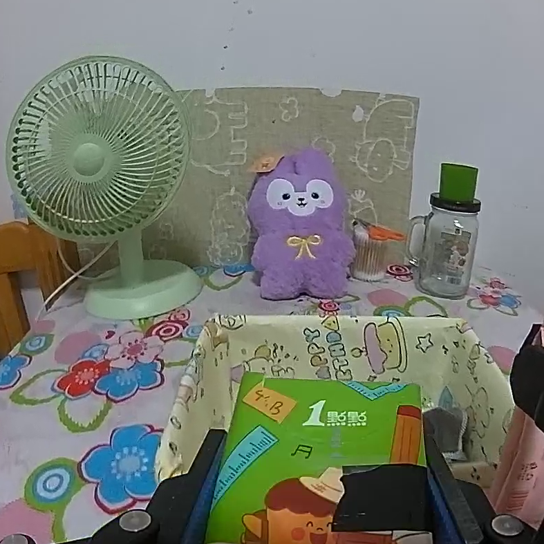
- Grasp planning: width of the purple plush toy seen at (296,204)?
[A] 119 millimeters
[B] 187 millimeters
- A
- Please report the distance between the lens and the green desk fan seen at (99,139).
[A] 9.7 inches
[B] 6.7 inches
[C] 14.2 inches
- C
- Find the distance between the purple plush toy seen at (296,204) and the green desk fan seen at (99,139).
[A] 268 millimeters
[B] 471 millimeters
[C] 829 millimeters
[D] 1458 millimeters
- A
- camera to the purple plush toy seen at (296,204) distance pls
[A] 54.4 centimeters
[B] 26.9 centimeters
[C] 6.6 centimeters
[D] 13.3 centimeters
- A
